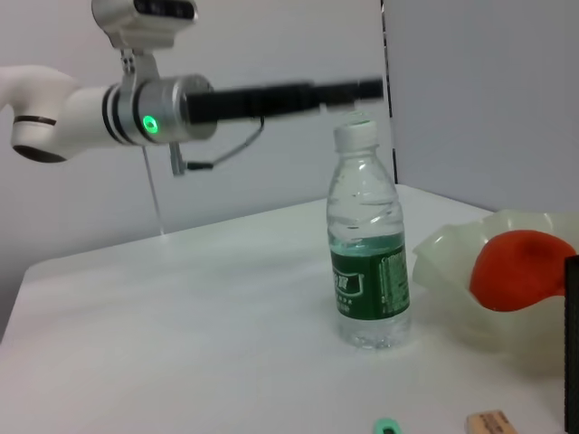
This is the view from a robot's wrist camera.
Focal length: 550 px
Operator: Sweeping upward from the bottom border of the picture, would the white cap at <356, 136> be reached before the bottle at <365, 210>?
Robot: no
Operator: Which should a helper touch first if told to work through the objects from left to right in this photo, the bottle at <365, 210> or the tan eraser?
Robot: the bottle
Operator: With only a small cloth at hand, which would be easier to cover completely, the bottle at <365, 210> or the white cap at <356, 136>?
Robot: the white cap
Operator: Which side of the tan eraser would I tap, left or right as seen in the image, to move it farther from the white cap at <356, 136>?
Robot: left
Operator: Which should you avoid if you want the smaller object, the white cap at <356, 136> or the bottle at <365, 210>?
Robot: the bottle
Operator: If the image were displayed upside down on a monitor, which of the tan eraser or the bottle at <365, 210> would a viewer see further up the screen?
Robot: the tan eraser
